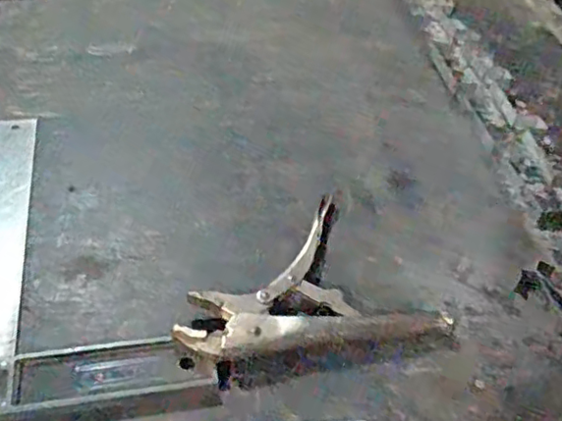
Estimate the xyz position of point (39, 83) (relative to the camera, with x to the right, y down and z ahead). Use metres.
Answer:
(-0.279, -0.146, 0.696)

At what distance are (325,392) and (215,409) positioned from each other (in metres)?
0.081

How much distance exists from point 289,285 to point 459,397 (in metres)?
0.155

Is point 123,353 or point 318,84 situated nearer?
point 123,353

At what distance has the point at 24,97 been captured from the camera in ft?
2.213

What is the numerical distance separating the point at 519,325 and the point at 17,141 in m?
0.510

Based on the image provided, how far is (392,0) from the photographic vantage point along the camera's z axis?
0.907 metres

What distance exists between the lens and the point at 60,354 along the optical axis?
44.5 centimetres

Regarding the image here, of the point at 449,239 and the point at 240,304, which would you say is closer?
the point at 240,304

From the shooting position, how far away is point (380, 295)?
1.726 ft

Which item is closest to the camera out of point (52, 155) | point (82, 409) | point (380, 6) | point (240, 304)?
point (82, 409)

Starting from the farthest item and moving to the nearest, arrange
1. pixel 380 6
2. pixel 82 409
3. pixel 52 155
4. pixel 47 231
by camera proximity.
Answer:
pixel 380 6, pixel 52 155, pixel 47 231, pixel 82 409

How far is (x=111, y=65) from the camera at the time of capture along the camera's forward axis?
0.723 m

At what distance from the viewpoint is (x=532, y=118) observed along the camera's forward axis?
71.0 cm

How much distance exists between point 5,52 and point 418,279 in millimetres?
551

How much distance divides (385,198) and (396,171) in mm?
45

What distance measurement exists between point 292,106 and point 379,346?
331 mm

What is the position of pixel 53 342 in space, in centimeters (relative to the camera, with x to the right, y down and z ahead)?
(-17.3, 10.0, 45.4)

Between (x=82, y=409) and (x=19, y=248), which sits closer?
(x=82, y=409)

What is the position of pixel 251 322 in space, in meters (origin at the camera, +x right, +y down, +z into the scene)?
(-0.023, 0.086, 0.463)

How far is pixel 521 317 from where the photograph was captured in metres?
0.521

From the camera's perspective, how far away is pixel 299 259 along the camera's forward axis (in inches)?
20.71

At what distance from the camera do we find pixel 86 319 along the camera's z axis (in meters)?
0.477
